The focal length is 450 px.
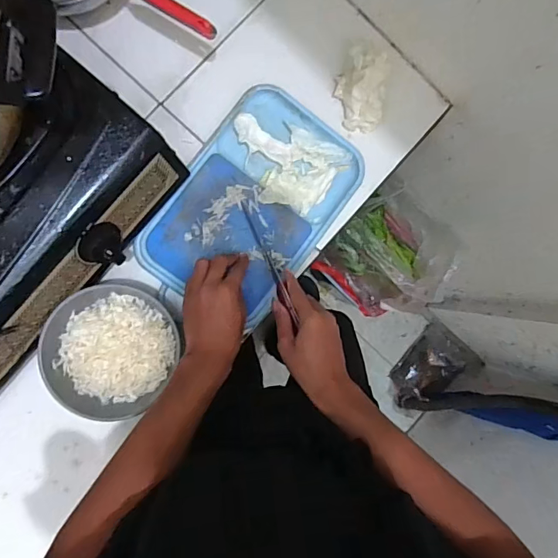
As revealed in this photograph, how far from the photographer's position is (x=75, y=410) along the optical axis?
52.8 cm

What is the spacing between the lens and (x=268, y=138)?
60.8cm

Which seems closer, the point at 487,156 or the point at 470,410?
the point at 487,156

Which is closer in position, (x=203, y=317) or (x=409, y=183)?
(x=203, y=317)

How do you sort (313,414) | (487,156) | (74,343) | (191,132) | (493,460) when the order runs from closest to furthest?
(313,414) → (74,343) → (191,132) → (487,156) → (493,460)

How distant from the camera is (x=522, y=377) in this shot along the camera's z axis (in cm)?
118.5

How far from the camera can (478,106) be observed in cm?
62.6

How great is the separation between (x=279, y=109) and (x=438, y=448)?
1117mm

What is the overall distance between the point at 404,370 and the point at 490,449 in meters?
0.356

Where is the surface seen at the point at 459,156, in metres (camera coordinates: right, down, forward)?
(0.300, -0.203, 0.742)

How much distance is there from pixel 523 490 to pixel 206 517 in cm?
97.4

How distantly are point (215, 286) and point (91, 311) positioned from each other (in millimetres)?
168

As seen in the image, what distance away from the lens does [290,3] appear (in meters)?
0.623

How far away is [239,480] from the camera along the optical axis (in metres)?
0.412

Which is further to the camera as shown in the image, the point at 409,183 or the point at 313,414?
the point at 409,183

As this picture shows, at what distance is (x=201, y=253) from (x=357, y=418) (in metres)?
0.286

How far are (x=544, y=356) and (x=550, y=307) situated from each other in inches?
5.81

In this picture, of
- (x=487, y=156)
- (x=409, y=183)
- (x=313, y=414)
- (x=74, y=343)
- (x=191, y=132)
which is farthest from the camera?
(x=409, y=183)

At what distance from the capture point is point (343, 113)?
0.633 m

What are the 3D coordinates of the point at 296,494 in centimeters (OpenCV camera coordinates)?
(1.7, 20.0, 41.5)

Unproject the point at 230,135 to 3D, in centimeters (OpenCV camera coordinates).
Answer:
(-6.5, -19.4, 60.6)

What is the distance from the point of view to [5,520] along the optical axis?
577mm

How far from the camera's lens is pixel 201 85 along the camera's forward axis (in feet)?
2.029
